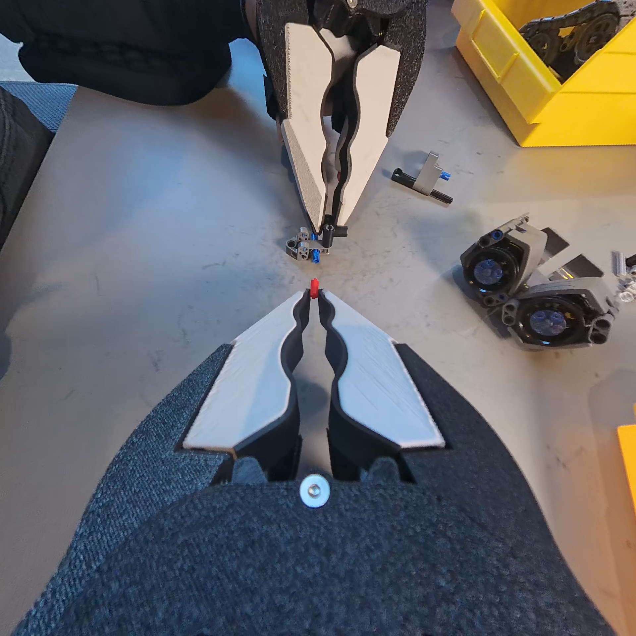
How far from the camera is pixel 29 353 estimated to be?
0.483 ft

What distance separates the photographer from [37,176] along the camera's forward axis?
0.632 ft

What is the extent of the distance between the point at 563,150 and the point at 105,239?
0.420 m

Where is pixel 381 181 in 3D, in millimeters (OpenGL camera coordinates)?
(55, 117, -228)

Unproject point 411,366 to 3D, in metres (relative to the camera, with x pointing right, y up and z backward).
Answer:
(0.030, -0.016, -0.086)

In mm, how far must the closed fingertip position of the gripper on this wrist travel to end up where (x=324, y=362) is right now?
43

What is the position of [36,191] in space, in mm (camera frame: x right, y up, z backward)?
(-198, 88, -187)

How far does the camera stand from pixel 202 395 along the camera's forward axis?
0.076 m

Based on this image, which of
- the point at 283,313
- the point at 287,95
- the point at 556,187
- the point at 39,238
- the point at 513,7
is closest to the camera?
the point at 283,313

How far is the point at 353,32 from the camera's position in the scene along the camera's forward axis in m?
0.151

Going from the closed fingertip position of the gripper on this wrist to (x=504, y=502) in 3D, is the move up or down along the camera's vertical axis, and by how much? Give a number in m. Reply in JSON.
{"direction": "down", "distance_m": 0.051}

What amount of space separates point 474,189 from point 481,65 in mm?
176

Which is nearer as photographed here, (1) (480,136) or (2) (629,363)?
(2) (629,363)

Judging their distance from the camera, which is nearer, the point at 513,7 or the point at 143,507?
the point at 143,507

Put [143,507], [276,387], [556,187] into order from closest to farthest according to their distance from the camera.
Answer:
[143,507] → [276,387] → [556,187]

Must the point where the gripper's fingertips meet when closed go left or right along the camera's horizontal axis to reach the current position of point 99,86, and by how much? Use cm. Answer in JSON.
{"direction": "left", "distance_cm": 18.7}

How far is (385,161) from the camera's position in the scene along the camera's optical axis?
238 mm

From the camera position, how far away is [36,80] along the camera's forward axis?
0.791 ft

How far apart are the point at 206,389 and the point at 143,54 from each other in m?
0.303

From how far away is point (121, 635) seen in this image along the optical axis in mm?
36

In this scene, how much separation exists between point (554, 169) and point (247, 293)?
313mm

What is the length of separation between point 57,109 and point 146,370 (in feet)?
0.828

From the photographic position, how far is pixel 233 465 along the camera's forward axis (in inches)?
2.39

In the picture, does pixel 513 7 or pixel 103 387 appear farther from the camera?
pixel 513 7

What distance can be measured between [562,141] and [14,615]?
1.624 ft

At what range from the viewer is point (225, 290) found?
17.4 cm

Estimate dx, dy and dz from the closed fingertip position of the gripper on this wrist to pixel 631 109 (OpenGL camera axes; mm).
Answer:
(282, 173, -87)
